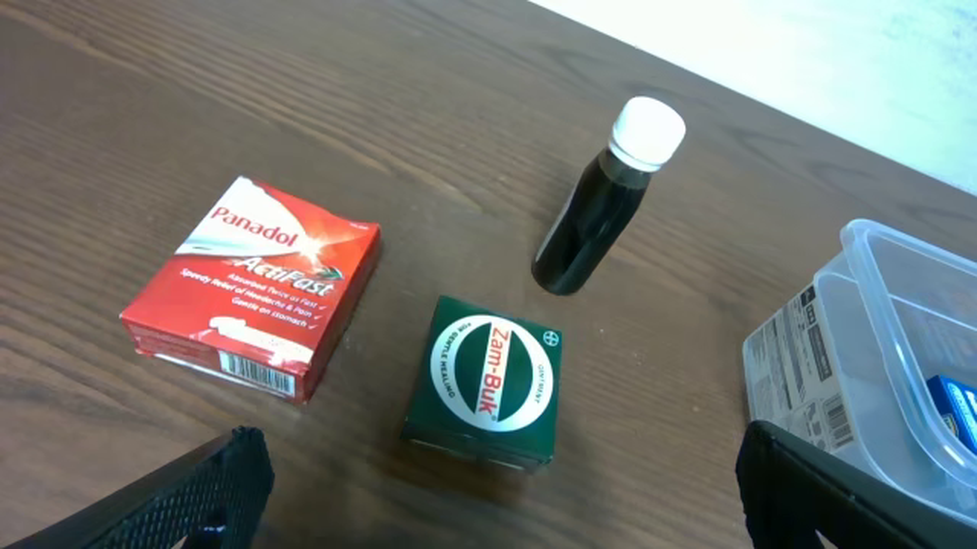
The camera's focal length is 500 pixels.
Prompt: Measured only along the gripper's pointing direction, how far away from the fingertips is the blue box at pixel column 954, row 397?
Response: about 6.1 inches

Prompt: Aligning with the white cap at pixel column 649, row 127. Lateral correction? Vertical correction?
Response: 2.8 inches right, 1.4 inches up

Prompt: What is the current distance between the fingertips and the red Panadol ActiFast box at pixel column 238, row 313?
Response: about 5.5 inches

Prompt: hand lined up w/ the small green Zam-Buk box at pixel column 483, row 406 to within 1 inch?
Response: no

